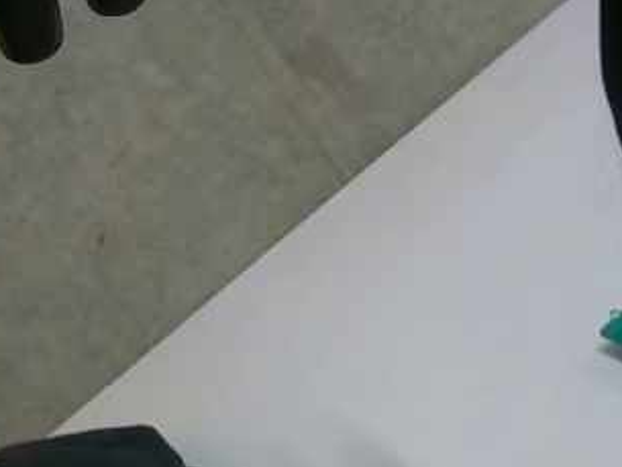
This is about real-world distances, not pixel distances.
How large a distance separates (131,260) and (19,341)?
0.115 m

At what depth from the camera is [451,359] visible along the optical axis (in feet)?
1.306

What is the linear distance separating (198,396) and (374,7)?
1.258 ft

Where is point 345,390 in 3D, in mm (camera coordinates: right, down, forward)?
(19, 86, 433)

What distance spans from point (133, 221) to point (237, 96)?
0.452 feet

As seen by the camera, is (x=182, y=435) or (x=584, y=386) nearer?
(x=584, y=386)

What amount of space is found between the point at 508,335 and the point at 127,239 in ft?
1.247

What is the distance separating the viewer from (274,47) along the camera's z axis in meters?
0.696

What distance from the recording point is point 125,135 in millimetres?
659

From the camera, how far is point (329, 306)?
53.2 centimetres

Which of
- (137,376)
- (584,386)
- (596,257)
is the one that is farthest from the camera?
(137,376)

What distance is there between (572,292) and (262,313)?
271 mm

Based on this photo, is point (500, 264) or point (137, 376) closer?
point (500, 264)

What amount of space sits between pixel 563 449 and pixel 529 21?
1.846 ft

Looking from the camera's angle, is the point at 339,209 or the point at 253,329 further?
the point at 339,209

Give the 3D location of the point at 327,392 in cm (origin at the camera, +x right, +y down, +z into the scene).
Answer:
(0.9, 8.9, 44.3)

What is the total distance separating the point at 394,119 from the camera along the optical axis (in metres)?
0.745

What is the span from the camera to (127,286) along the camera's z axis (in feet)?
2.214

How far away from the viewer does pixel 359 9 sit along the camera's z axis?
0.719 meters

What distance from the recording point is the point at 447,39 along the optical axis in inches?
29.64

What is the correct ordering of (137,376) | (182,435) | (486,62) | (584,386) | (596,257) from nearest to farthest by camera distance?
1. (584,386)
2. (596,257)
3. (182,435)
4. (137,376)
5. (486,62)

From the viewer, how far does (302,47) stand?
27.75 inches

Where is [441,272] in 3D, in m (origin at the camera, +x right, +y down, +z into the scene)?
(0.076, 0.023, 0.477)
